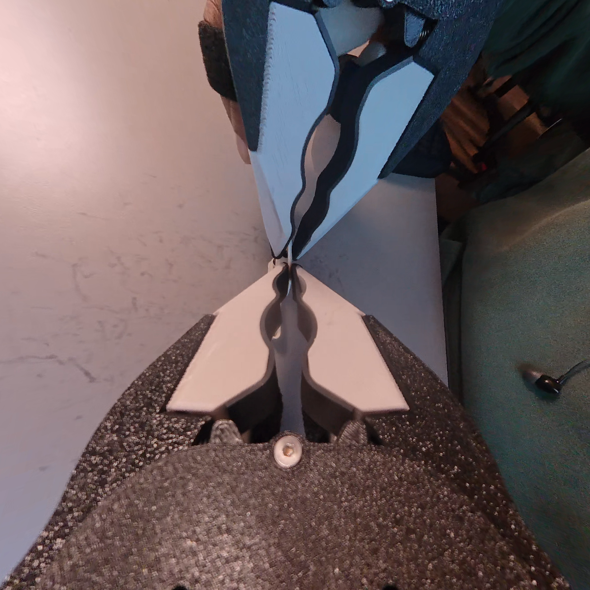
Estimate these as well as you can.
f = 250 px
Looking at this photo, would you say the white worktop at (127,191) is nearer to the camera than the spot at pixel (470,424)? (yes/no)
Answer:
No.
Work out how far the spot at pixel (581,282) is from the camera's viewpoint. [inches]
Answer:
7 inches.
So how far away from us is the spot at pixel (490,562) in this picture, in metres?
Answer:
0.04 metres.
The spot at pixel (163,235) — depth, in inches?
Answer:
6 inches.
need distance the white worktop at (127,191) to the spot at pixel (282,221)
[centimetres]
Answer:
10 centimetres.
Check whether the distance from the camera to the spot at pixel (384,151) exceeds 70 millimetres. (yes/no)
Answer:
Yes.
